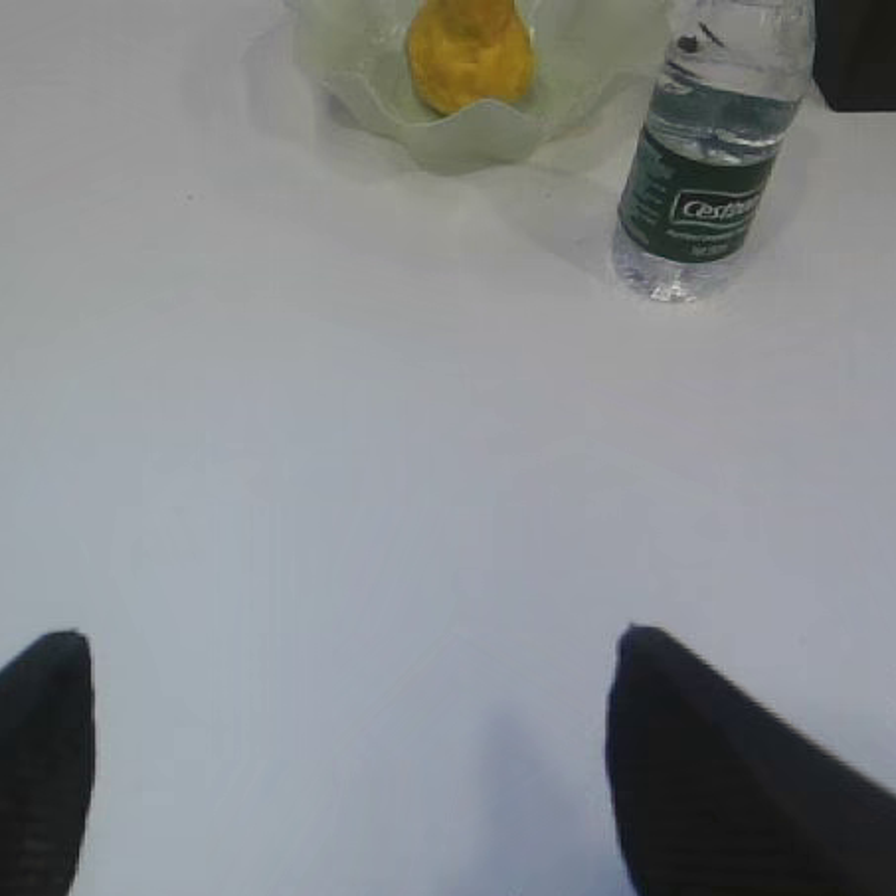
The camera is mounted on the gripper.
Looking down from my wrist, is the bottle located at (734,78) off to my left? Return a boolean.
False
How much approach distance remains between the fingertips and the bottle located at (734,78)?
Still 30.8 cm.
